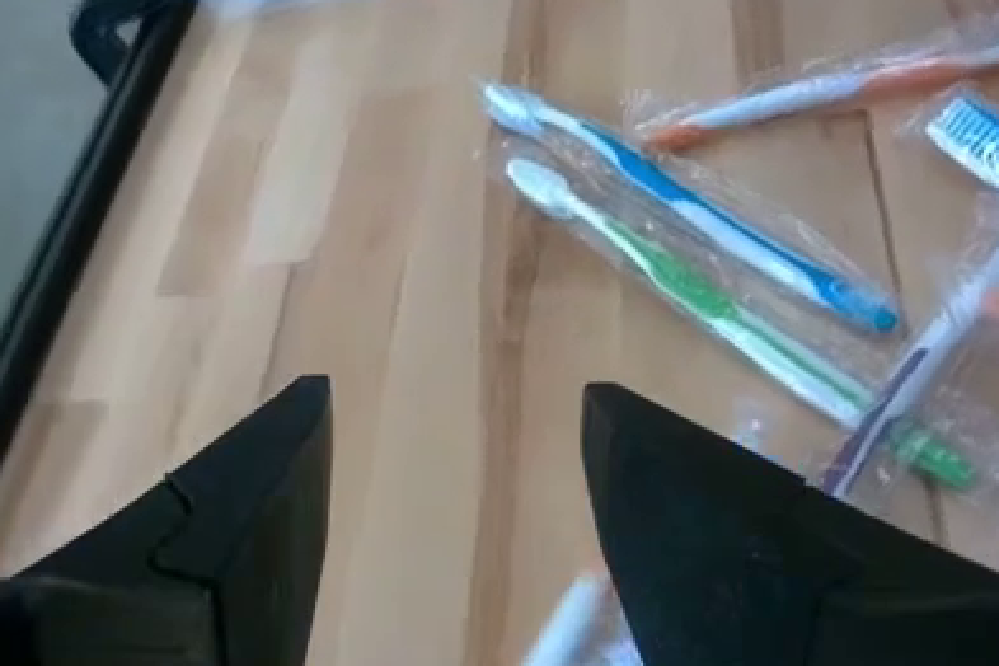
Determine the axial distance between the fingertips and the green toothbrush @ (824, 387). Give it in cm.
around 12.3cm

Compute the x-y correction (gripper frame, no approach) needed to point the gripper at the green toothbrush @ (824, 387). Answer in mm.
122mm to the right, 62mm down

